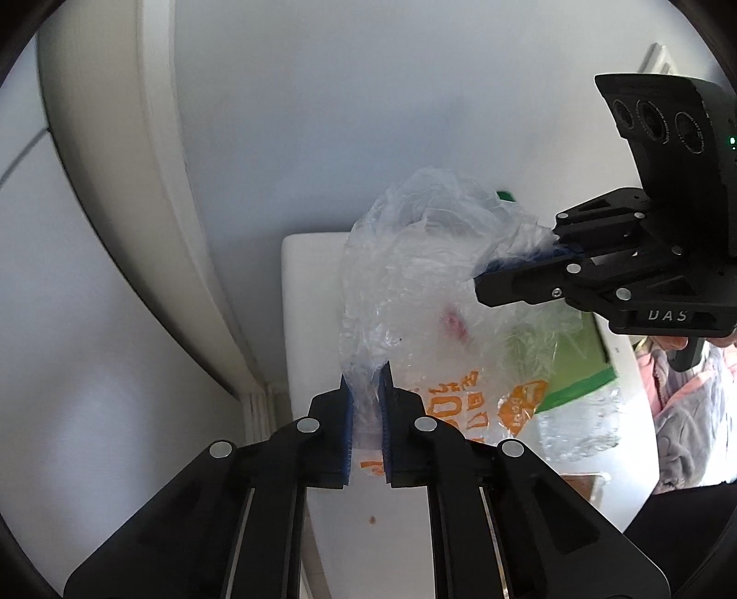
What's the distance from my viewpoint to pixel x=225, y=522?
Depth: 1.7 inches.
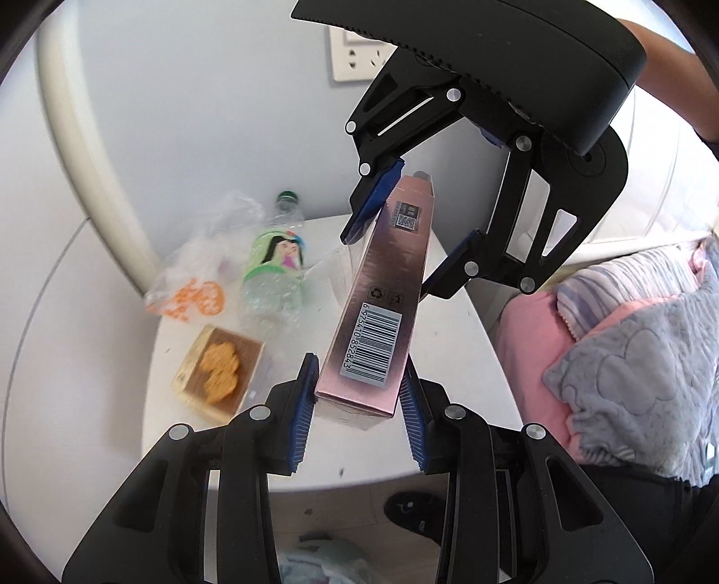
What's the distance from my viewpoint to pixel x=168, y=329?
Depth: 11.0 inches.
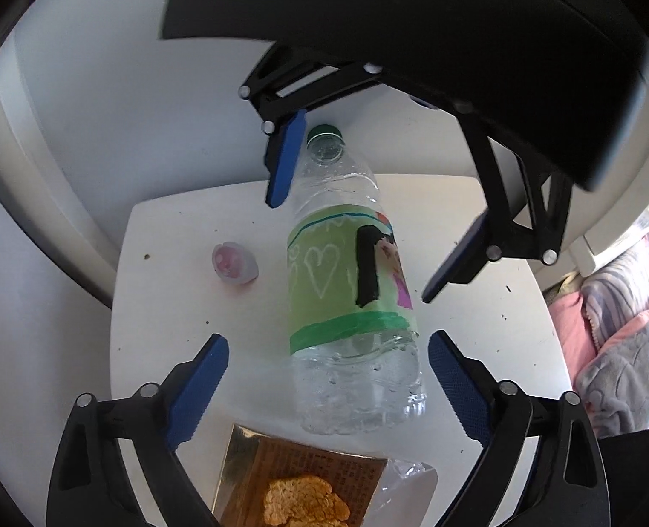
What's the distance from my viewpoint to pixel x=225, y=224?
Depth: 7.7 inches.
